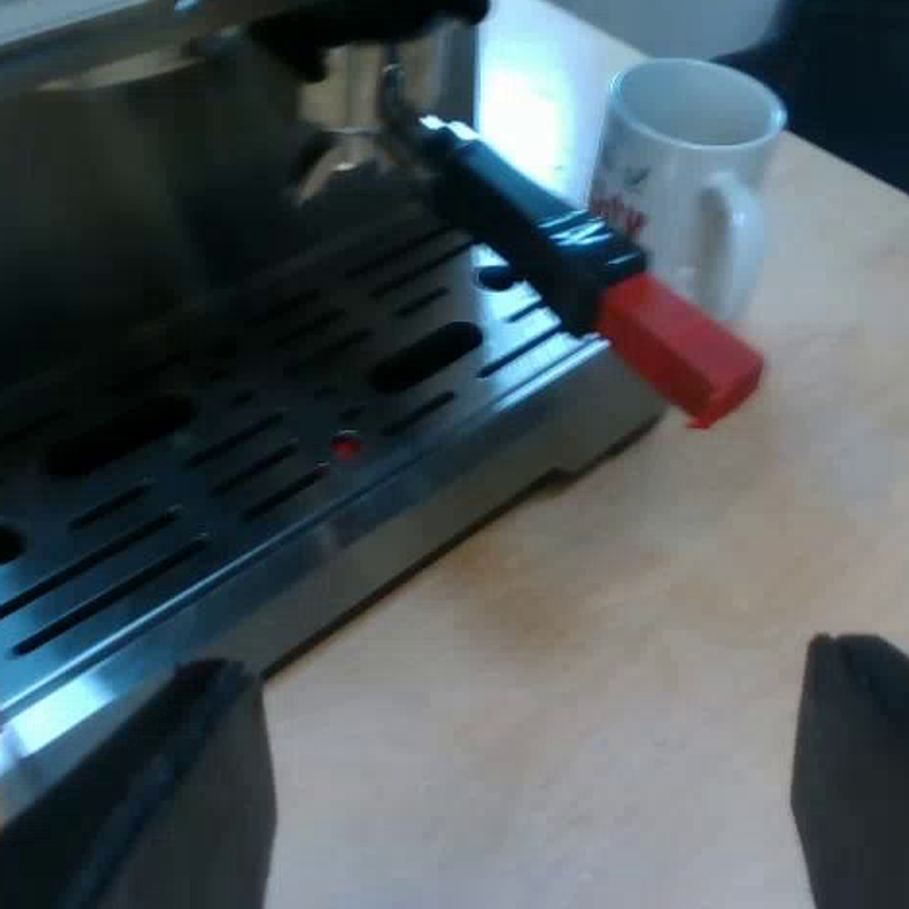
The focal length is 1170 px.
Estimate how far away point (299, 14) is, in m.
0.343
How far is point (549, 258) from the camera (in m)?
0.329
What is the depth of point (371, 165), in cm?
48.1
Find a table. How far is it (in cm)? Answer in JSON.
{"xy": [834, 522], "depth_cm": 49.5}
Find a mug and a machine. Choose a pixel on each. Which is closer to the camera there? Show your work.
Mug: at (687, 152), depth ~ 51.1 cm
Machine: at (214, 464), depth ~ 40.0 cm
Compare the depths: 40.0 < 51.1
Answer: machine
